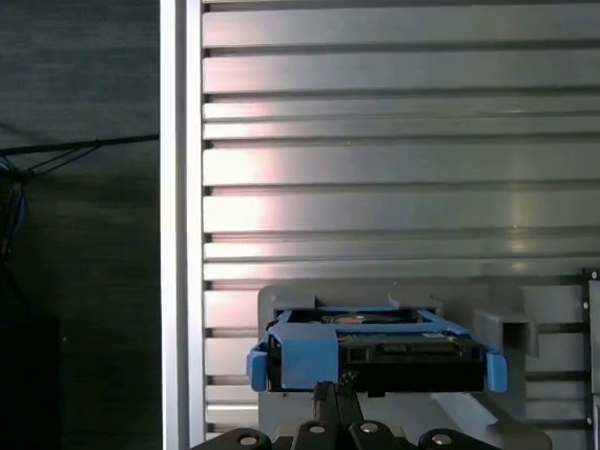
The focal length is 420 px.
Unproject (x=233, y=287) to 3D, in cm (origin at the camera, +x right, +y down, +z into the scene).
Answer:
(-5.6, 5.3, 35.1)

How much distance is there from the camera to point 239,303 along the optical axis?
1.143 feet

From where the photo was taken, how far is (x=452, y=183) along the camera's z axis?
34.6 centimetres

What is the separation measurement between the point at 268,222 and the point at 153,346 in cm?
96.3

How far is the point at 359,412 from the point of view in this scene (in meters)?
0.14

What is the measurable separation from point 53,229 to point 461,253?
1.21 metres

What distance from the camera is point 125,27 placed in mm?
1252

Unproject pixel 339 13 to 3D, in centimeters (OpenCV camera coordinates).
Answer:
(3.4, -18.0, 35.8)

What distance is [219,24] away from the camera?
36.4 centimetres

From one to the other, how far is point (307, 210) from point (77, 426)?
1184 millimetres

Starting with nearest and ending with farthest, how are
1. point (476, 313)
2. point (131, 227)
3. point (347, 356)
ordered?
point (347, 356) < point (476, 313) < point (131, 227)

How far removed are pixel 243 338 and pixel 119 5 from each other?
1276mm

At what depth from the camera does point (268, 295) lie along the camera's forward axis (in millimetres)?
341

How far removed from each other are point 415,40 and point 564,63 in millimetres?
127

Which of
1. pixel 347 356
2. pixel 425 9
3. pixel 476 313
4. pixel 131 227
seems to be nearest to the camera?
pixel 347 356

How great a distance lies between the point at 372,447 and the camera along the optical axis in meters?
0.10

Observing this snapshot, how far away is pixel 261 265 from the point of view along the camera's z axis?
1.147 ft

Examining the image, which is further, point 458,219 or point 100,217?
point 100,217

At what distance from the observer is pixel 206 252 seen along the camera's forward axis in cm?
35.4

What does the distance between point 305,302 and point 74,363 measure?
1.12 meters

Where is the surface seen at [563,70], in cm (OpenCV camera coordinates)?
(22.1, -12.9, 34.6)

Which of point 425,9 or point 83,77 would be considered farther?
point 83,77

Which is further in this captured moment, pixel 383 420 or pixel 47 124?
pixel 47 124
